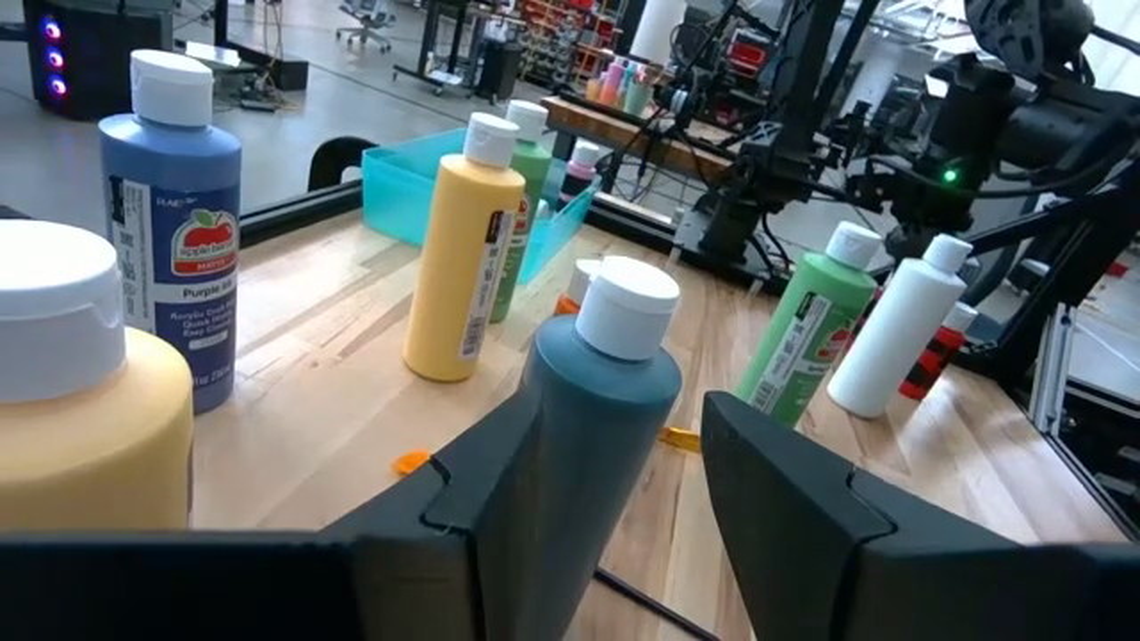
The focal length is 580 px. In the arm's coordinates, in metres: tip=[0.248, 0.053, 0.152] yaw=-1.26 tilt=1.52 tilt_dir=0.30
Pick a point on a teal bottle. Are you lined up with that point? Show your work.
Teal bottle: pixel (597, 419)
Spot straight below the gripper: below the picture
Gap right in the picture: about 0.005 m
Gap up in the picture: about 0.048 m
Picture right, in the arm's axes = (cos(yaw), sin(yaw)) = (cos(-1.26), sin(-1.26)) = (0.306, -0.952)
Picture up, in the arm's axes = (-sin(yaw), cos(yaw)) = (0.952, 0.306)
Move = gap right * picture right + gap up * picture up = 0.005 * (0.306, -0.952) + 0.048 * (0.952, 0.306) = (0.047, 0.010) m
Goal = tip + move = (0.248, 0.053) + (0.047, 0.010) = (0.295, 0.063) m
Length of the move = sqrt(0.047^2 + 0.010^2) = 0.048 m
Lined up (within 0.02 m)? 0.048 >= 0.02, so no
